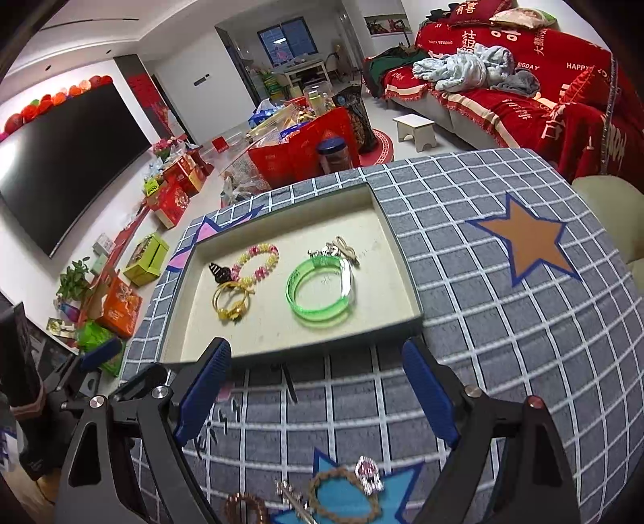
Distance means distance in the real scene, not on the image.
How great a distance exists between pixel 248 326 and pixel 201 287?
132mm

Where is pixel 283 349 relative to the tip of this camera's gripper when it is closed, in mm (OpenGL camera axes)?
(-28, -25, -71)

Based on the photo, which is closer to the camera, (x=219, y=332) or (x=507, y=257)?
(x=507, y=257)

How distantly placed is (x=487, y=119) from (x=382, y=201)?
97.2 cm

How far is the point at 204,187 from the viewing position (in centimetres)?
236.6

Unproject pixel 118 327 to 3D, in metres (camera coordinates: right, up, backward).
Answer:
(-1.234, -0.323, -1.172)

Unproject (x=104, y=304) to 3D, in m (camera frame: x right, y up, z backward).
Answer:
(-1.296, -0.180, -1.106)

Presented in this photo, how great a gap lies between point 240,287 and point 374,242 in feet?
0.570

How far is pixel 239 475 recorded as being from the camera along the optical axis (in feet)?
0.547

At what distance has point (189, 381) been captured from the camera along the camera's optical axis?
7.6 cm

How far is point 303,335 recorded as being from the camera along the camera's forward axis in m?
0.241

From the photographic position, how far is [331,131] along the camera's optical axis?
0.702 m

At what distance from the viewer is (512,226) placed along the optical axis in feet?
0.753

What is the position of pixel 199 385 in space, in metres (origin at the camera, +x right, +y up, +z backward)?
(-0.043, -0.040, -0.077)

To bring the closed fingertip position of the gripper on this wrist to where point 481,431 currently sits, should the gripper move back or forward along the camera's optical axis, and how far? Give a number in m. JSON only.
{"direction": "back", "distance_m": 0.079}

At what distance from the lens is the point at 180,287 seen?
12.68 inches

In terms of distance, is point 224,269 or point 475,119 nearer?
point 224,269

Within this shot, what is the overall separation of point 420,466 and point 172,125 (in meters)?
4.113

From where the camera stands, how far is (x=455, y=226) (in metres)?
0.262

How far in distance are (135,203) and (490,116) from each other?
2.943 m

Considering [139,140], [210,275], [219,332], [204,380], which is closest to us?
[204,380]

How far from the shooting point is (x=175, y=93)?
315.7cm

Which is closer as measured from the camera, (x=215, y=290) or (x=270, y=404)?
(x=270, y=404)

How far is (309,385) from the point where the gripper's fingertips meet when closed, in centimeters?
10.2

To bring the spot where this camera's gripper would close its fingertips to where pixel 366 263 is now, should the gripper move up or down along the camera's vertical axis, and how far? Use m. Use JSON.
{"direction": "up", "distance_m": 0.051}

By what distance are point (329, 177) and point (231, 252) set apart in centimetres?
21.2

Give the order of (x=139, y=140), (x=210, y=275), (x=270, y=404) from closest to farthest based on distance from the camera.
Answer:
(x=270, y=404)
(x=210, y=275)
(x=139, y=140)
